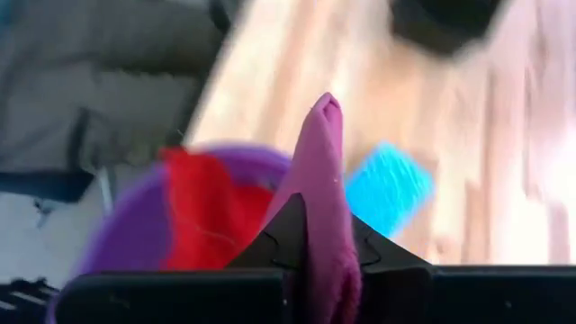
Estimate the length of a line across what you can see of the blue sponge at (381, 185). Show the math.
Physical size ~ 6.8 cm
Edges: (360, 168), (414, 212)
Apparent size = sqrt((414 - 360)**2 + (212 - 168)**2) = 70 px
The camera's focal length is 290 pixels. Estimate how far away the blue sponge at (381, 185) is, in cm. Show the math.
Distance = focal length * physical size / apparent size = 290 * 6.8 / 70 = 28.2 cm
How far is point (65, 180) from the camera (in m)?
0.638
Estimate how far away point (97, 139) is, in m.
0.566
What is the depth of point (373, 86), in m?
0.350
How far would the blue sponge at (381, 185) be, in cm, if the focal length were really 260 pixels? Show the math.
Distance = focal length * physical size / apparent size = 260 * 6.8 / 70 = 25.3 cm
